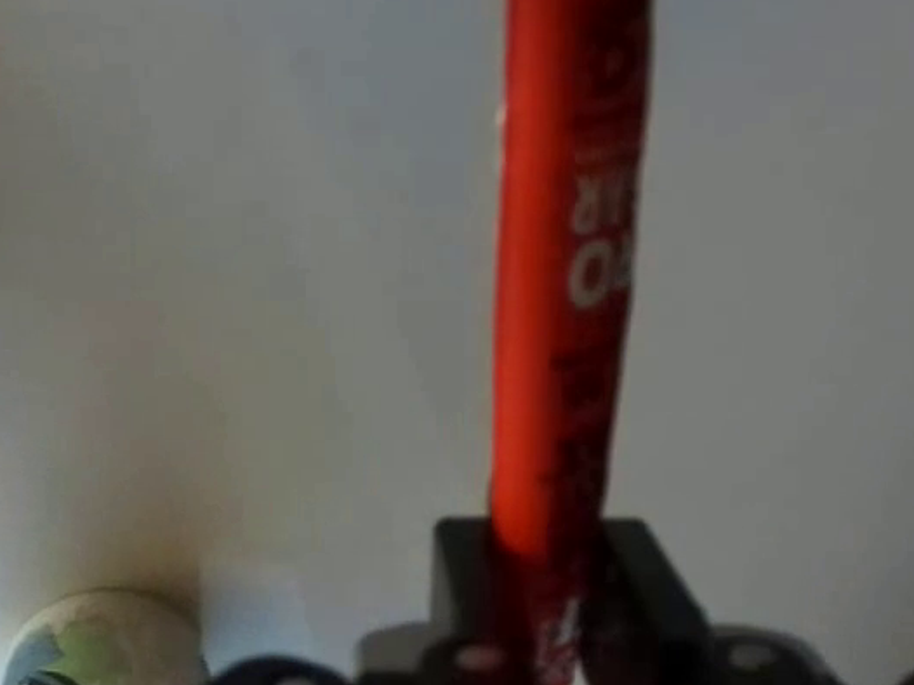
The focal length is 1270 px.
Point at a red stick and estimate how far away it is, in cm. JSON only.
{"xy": [570, 331], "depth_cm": 13.3}
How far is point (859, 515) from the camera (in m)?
0.40
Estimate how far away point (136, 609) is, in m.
0.37
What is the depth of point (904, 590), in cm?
42.0
